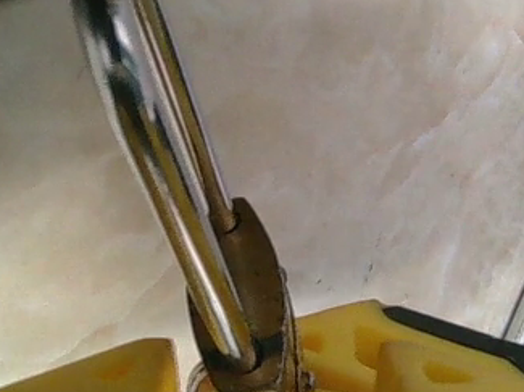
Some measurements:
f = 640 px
**Question:** Need to align with the padlock @ [255, 294]: what's my horizontal and vertical correction? No need to be exact.
**Answer:** Jog 3 mm to the left and 17 mm up.

